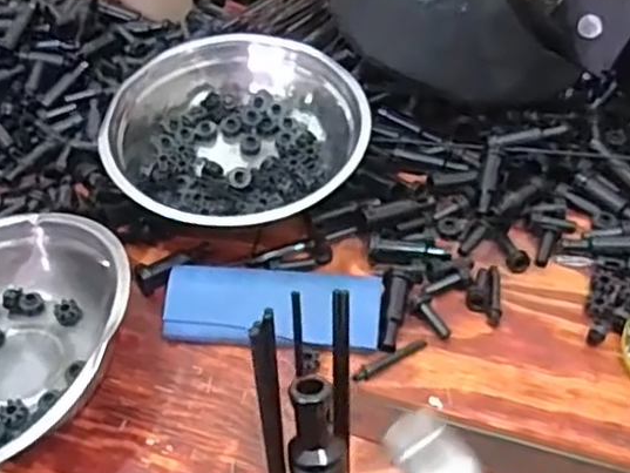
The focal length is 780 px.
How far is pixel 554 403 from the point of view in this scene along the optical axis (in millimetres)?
550

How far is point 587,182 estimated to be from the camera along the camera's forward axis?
0.672 metres

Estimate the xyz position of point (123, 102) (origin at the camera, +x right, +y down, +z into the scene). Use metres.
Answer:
(-0.168, -0.117, 0.669)

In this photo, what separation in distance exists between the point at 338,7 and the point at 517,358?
0.357m

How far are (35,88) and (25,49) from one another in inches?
2.39

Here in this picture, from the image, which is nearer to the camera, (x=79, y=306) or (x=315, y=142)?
(x=79, y=306)

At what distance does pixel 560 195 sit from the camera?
0.666 m

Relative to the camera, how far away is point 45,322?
0.619m

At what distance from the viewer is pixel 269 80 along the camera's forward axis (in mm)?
679

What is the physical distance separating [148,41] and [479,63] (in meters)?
0.367

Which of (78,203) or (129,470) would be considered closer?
(129,470)

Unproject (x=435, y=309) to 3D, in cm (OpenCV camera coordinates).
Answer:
(9.2, 5.6, 60.3)

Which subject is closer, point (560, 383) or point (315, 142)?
point (560, 383)

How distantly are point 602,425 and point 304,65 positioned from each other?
36.3 centimetres

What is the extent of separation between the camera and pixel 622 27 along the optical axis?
27.92 inches

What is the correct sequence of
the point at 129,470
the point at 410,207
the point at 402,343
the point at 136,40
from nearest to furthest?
the point at 129,470
the point at 402,343
the point at 410,207
the point at 136,40

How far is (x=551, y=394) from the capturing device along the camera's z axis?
0.554 metres

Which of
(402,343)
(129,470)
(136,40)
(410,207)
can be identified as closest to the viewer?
(129,470)

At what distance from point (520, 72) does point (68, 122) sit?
0.432m

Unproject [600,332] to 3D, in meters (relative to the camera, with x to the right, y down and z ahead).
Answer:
(0.205, 0.069, 0.573)

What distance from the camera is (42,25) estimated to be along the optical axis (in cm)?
83.1

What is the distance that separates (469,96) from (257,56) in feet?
0.637

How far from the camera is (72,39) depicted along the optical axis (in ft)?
2.758
